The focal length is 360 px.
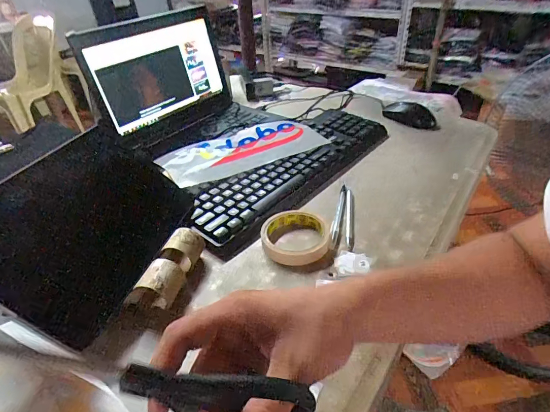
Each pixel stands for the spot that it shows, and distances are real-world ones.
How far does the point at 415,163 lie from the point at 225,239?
38.2cm

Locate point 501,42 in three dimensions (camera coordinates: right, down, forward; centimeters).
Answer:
(148.4, -107.4, 234.3)

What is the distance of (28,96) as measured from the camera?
211.2 centimetres

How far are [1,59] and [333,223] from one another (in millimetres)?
2417

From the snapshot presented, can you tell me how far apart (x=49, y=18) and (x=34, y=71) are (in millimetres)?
430

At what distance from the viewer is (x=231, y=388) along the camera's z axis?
0.568 feet

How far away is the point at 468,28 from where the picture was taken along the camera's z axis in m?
2.22

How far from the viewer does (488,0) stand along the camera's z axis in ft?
6.19

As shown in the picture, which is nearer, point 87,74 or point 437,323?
point 437,323

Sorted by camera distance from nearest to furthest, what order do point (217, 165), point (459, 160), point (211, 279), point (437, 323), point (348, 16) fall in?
point (437, 323) < point (211, 279) < point (217, 165) < point (459, 160) < point (348, 16)

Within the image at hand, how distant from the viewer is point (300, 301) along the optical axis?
22.0cm

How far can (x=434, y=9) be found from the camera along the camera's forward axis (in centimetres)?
201.2

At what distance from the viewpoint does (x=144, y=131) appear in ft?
2.21

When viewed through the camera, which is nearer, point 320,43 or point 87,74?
point 87,74

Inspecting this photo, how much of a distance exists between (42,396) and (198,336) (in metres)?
0.22

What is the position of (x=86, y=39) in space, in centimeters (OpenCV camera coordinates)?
(-29.6, -26.0, 55.9)

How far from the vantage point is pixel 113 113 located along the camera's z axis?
642 millimetres

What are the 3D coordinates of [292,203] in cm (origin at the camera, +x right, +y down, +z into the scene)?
(2.7, -0.4, 55.2)

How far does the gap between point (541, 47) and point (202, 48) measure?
2.45 m

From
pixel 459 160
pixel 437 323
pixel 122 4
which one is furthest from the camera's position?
pixel 122 4

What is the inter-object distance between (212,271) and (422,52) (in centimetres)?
251.5

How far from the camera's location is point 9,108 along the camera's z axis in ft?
5.91

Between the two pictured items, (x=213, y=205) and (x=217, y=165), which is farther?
(x=217, y=165)
